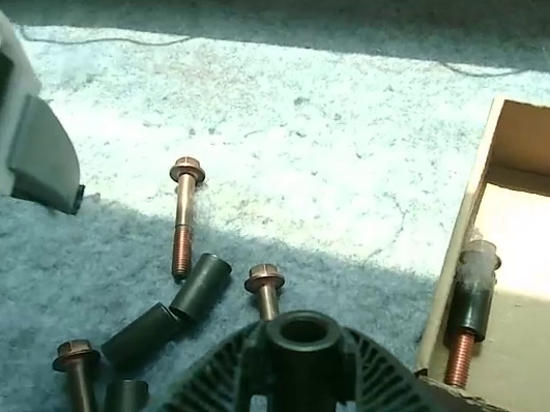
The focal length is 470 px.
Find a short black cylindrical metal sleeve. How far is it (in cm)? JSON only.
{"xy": [202, 289], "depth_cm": 23.5}
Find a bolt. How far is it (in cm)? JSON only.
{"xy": [78, 359], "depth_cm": 22.1}
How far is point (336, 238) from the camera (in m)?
0.260
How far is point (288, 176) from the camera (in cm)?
28.5
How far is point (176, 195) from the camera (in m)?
0.283
